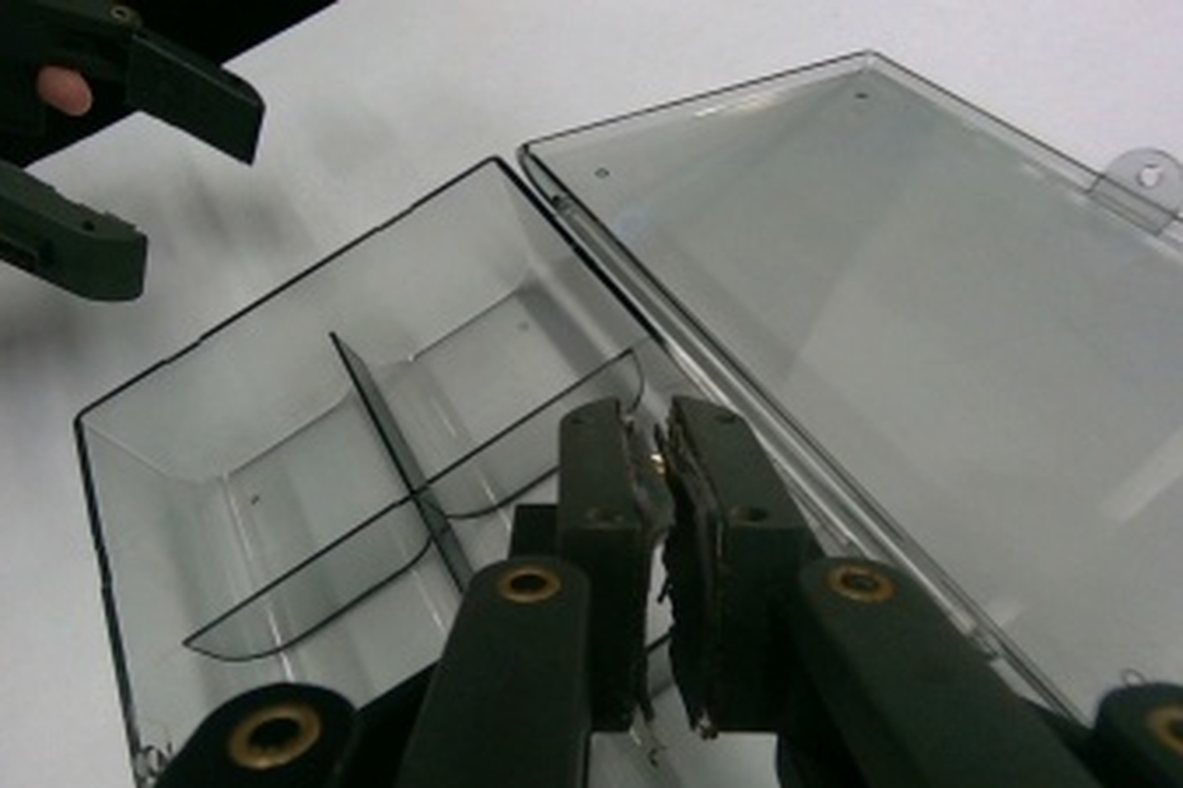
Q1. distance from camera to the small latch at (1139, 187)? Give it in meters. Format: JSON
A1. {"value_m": 0.189}

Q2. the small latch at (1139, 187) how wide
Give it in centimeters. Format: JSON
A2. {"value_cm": 1.9}

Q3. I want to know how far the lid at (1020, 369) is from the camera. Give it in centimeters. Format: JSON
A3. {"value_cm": 17.3}

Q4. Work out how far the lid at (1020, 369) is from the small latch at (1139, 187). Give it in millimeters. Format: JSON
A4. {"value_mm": 64}

